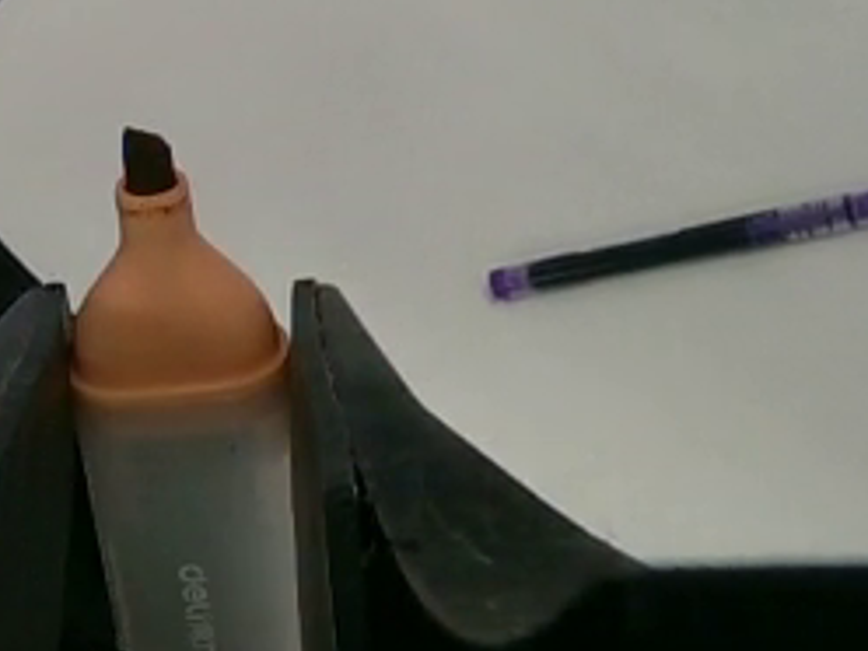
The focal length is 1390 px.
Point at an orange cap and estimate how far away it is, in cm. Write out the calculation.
Pixel: (169, 327)
Opposite edges: (172, 183), (181, 397)
Span in pixels = √((181 − 172)² + (397 − 183)²) = 214 px
Physical span ≈ 2.1 cm
Depth = focal length × physical span ÷ span in pixels = 1390 × 2.1 ÷ 214 = 13.6 cm
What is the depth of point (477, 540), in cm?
8.2
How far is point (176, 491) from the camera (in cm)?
14.2
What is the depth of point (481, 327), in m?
0.412
